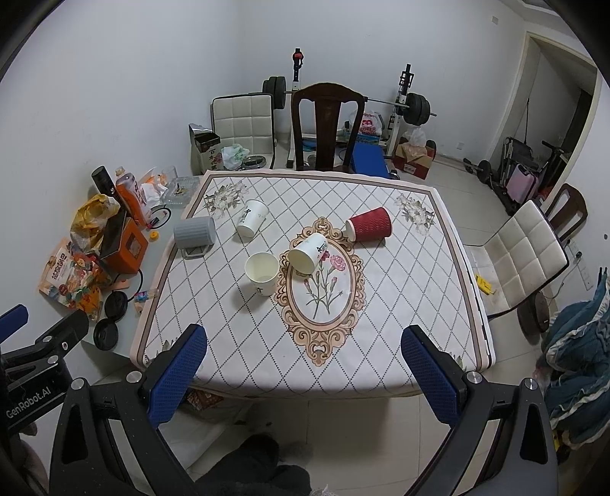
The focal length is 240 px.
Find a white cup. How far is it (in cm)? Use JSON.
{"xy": [304, 257], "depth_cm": 53.0}
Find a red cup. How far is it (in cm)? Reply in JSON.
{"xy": [369, 226], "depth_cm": 58.8}
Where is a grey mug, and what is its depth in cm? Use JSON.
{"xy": [195, 231], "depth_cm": 55.4}
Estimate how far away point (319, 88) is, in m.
1.043
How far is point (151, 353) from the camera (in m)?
0.434
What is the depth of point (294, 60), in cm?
147.1
